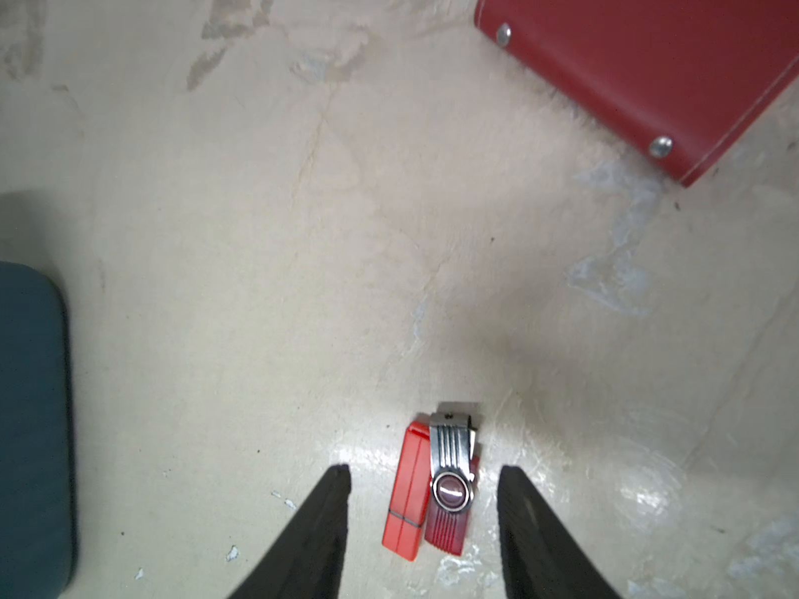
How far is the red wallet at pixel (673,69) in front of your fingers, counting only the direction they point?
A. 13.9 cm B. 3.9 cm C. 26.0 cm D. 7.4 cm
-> D
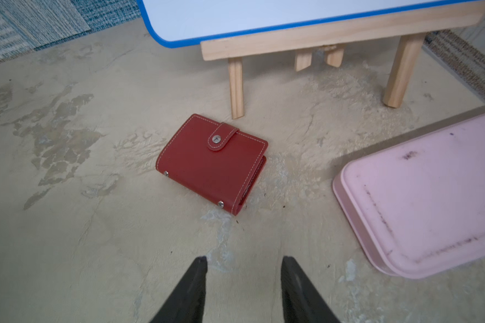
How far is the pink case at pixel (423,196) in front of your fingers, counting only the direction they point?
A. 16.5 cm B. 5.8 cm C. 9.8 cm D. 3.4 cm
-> B
